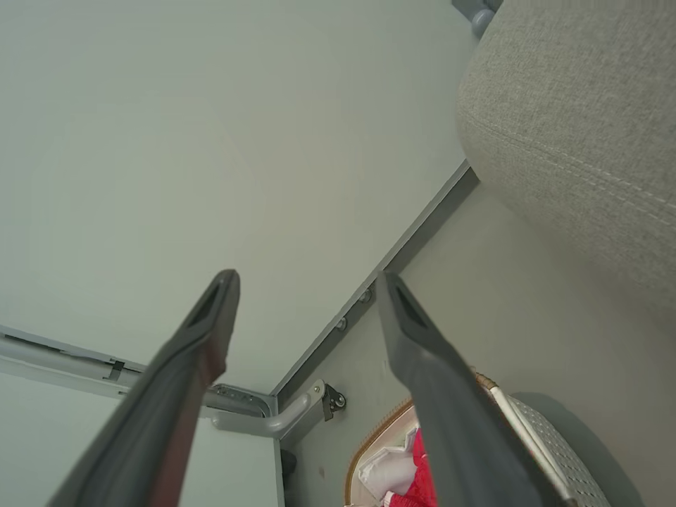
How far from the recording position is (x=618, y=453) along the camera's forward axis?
1.336 ft

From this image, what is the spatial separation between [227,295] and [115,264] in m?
0.677

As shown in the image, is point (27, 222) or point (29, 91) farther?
point (27, 222)

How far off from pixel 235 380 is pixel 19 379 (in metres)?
0.471

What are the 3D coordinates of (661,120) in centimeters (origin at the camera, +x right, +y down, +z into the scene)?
(15.7, -6.5, 17.9)

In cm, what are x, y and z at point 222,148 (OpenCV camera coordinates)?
(-19.8, -18.0, 57.2)

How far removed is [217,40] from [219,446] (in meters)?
0.789

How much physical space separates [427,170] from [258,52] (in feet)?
1.219

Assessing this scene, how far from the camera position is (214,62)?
50.1 centimetres

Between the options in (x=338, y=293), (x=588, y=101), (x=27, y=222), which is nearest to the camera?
(x=588, y=101)

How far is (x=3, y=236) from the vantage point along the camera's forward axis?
0.545 meters

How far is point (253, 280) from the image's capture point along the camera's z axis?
28.87 inches

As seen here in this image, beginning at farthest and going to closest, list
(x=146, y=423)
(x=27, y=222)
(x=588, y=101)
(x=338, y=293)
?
(x=338, y=293)
(x=27, y=222)
(x=588, y=101)
(x=146, y=423)

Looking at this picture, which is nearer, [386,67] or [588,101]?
[588,101]

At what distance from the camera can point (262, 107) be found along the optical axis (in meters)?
0.554

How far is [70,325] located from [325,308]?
571mm

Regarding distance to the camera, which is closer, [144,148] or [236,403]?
[144,148]

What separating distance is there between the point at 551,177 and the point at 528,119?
0.047m

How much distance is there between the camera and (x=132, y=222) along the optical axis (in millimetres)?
598

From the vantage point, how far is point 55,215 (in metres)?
0.552

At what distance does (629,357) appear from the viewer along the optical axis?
43.7cm

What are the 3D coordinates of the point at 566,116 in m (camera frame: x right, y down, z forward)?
(0.143, -0.086, 0.231)

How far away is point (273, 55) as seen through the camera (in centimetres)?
51.8
